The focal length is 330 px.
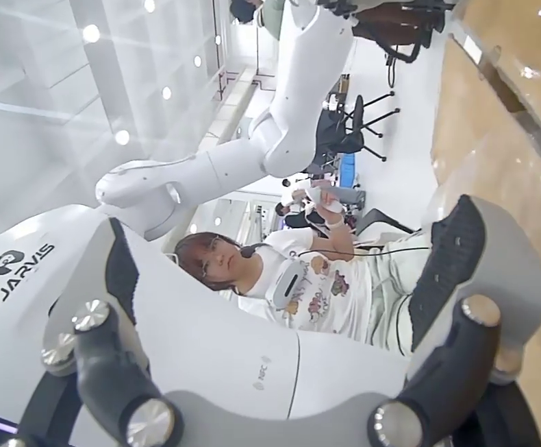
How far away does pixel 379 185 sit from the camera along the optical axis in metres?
3.611

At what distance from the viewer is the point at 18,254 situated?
0.360 meters

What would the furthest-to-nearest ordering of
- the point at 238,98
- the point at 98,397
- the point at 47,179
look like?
the point at 238,98 → the point at 47,179 → the point at 98,397

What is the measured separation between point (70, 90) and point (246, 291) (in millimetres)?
4032

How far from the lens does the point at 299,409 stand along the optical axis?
373 millimetres

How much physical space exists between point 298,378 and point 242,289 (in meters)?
0.754

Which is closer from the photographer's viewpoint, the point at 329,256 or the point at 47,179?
the point at 329,256

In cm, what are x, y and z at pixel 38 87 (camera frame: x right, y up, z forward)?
(-258.7, 148.9, 351.6)

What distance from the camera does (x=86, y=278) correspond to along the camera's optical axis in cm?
9.5

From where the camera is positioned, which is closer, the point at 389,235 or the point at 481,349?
the point at 481,349

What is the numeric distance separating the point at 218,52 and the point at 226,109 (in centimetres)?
120.7

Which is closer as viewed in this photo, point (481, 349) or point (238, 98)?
point (481, 349)

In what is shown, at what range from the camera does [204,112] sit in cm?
631.5

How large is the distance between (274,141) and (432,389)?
0.499m

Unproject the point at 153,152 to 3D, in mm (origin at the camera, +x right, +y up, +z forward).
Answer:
(-1973, 1151, 5375)

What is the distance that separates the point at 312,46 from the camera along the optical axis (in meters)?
0.379

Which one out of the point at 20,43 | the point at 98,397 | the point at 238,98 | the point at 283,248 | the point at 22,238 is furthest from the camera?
the point at 238,98

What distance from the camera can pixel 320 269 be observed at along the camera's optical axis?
114.2 centimetres

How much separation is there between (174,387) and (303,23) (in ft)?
1.413

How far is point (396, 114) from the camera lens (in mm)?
3272

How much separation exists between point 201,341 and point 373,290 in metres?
0.740

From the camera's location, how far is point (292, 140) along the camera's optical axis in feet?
1.707

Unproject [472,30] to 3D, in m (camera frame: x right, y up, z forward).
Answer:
(0.117, 0.112, 0.173)
